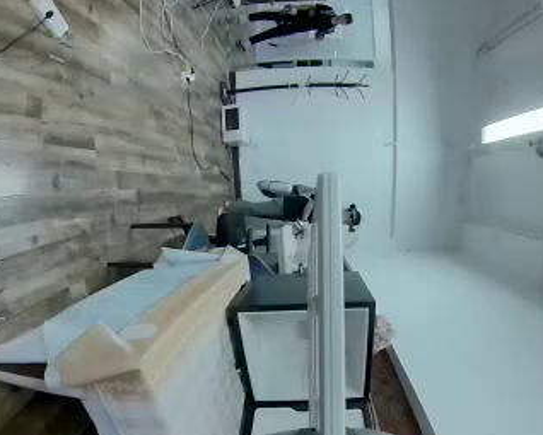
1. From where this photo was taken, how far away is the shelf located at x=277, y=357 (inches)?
The shelf located at x=277, y=357 sits about 36.6 inches away.
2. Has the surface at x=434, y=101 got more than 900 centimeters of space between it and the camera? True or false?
False
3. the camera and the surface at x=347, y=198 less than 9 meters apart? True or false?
True
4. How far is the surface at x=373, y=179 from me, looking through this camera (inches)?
Maybe 148.4 inches.
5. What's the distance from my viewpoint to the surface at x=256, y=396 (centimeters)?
It's roughly 93.6 centimeters from the lens.
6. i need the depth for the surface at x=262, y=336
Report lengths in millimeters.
Around 936 millimeters.
